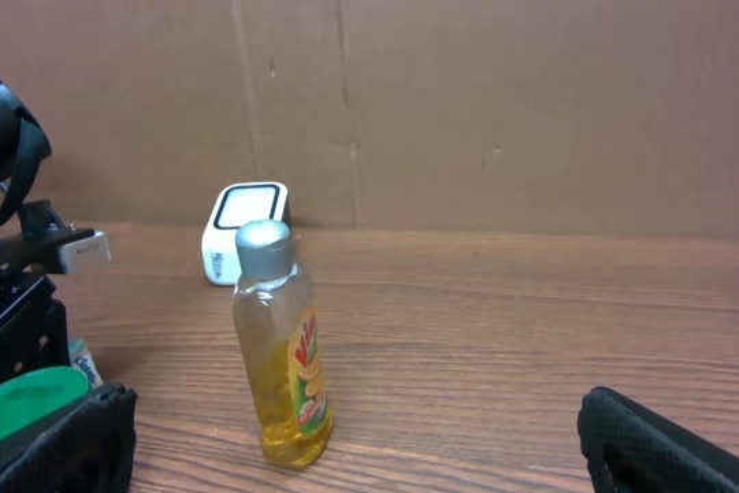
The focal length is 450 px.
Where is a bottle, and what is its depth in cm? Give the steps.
Pixel: (273, 303)
Opposite edges: (241, 349), (316, 338)
Size in pixels = sqrt((316 - 241)^2 + (349 - 338)^2) = 76 px
True size: about 4.5 cm
Depth = focal length * true size / size in pixels = 450 * 4.5 / 76 = 26.6 cm
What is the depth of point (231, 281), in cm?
51.6
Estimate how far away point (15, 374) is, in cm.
27.7
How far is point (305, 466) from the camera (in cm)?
29.5
